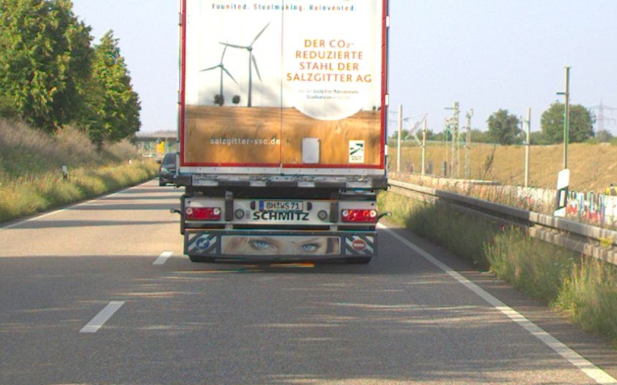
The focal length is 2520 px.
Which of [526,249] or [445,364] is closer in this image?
[445,364]

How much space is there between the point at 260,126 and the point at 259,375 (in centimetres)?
1279

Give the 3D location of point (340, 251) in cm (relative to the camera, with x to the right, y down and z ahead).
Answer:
(38, 69, 2946)

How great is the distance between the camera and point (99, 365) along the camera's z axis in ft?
56.9

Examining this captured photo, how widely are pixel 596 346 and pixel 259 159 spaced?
34.1ft

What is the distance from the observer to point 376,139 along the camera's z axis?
29393mm

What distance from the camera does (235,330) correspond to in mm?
20878

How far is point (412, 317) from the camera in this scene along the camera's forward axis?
74.0 ft

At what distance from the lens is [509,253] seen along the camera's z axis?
31674mm

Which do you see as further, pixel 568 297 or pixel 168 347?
pixel 568 297

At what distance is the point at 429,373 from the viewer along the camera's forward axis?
17173 millimetres

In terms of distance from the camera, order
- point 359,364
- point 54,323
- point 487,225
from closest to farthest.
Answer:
point 359,364 < point 54,323 < point 487,225

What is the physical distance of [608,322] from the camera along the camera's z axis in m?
21.3

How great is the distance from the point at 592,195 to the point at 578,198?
0.42 m

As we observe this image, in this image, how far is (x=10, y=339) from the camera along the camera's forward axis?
772 inches

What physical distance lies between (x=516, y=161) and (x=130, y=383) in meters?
27.1

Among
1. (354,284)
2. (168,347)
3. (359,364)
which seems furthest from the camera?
(354,284)

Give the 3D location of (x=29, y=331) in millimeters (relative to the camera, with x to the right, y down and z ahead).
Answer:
(-2263, 1126, 20492)

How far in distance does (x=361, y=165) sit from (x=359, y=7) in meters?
1.83

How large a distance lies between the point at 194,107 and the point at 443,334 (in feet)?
29.7

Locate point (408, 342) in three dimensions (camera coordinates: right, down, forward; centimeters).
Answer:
(78, 117, 1970)

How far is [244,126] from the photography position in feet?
96.7

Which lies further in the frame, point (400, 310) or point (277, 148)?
point (277, 148)
